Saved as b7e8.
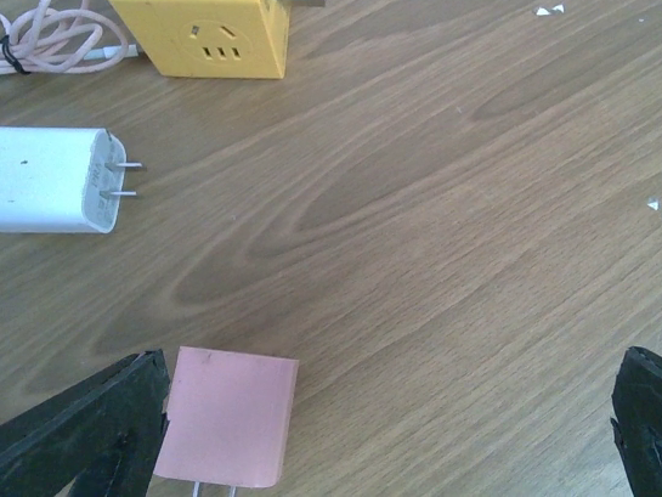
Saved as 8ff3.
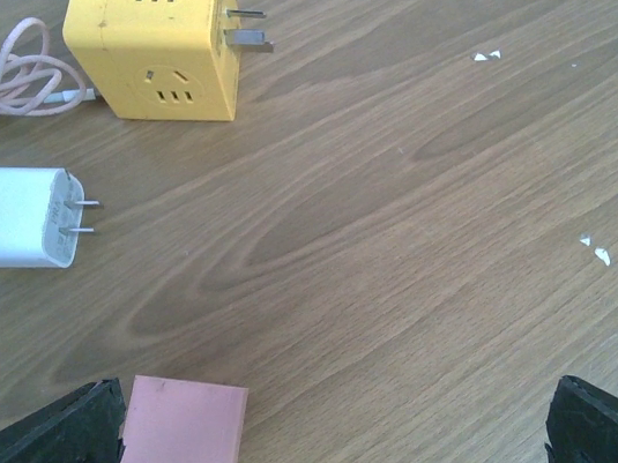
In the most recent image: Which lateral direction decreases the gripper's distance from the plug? left
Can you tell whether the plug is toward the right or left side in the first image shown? left
